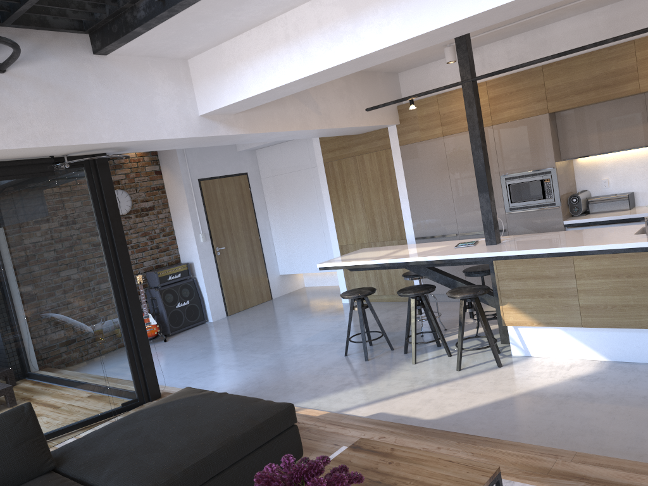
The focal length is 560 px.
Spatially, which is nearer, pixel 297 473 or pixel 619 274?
pixel 297 473

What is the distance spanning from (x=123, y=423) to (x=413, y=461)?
177 cm

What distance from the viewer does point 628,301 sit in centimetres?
397

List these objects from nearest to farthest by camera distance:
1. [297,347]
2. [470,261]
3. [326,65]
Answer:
[326,65]
[470,261]
[297,347]

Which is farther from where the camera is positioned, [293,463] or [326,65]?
[326,65]

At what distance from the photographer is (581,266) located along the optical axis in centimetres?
413

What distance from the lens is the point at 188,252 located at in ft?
27.6

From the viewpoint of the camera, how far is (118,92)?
13.2 feet

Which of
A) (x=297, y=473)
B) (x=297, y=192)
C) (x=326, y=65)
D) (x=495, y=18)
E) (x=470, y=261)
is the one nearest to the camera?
(x=297, y=473)

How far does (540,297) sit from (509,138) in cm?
231

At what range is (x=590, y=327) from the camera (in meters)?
4.18

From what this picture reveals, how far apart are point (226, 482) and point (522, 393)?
7.38ft

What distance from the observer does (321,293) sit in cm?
901

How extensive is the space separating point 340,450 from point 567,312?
218 cm

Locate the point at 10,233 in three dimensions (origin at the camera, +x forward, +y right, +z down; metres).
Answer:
(4.12, -2.30, -0.14)

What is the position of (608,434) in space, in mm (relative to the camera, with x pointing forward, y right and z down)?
(3198, 1621, 1042)

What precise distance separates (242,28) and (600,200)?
4136 millimetres

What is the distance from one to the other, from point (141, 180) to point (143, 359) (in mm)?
4218

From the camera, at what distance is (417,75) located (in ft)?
22.0

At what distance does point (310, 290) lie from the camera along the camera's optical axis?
9474 millimetres

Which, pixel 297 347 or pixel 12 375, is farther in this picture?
pixel 297 347

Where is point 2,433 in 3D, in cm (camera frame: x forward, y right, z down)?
(264, -152, 86)

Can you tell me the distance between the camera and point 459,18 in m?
3.04
